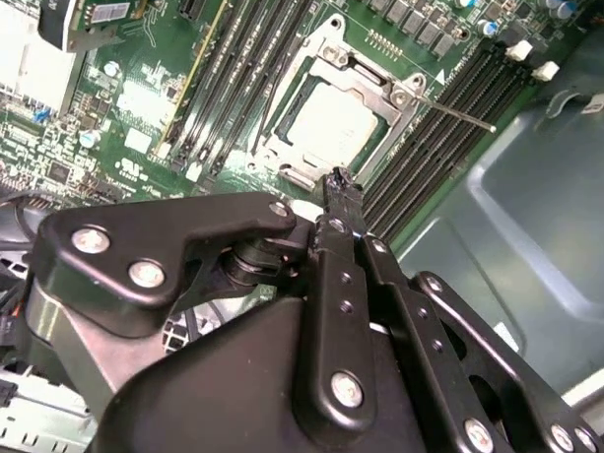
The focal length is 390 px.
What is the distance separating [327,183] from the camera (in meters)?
0.156

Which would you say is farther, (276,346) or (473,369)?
(473,369)

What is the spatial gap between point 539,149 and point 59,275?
0.228 metres

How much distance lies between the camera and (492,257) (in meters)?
0.200

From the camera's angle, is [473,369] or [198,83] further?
[198,83]

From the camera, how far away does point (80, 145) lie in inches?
9.28

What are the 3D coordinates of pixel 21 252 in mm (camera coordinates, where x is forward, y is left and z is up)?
(255, 184, -17)

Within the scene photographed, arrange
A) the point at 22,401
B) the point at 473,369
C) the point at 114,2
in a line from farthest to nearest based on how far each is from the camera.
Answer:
the point at 22,401 > the point at 114,2 > the point at 473,369

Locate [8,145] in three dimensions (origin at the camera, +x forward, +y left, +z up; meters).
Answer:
(0.235, 0.178, 0.049)

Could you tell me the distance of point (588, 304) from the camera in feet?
0.483

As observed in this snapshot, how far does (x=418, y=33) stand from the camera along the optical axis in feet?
0.665

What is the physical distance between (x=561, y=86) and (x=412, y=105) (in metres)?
0.081

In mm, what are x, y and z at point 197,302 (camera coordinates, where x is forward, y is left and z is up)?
(103, 27, -20)

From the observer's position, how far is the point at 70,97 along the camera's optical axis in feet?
0.715

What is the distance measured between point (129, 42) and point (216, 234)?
16.7cm

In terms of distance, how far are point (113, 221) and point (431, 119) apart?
197 millimetres

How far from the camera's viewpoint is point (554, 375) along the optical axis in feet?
0.472

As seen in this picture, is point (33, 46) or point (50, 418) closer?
point (33, 46)

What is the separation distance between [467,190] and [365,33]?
113mm

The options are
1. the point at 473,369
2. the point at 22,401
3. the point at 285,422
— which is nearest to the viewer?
the point at 285,422

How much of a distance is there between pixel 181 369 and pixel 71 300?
24 millimetres

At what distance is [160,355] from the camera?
6.9cm

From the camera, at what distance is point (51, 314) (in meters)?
0.069
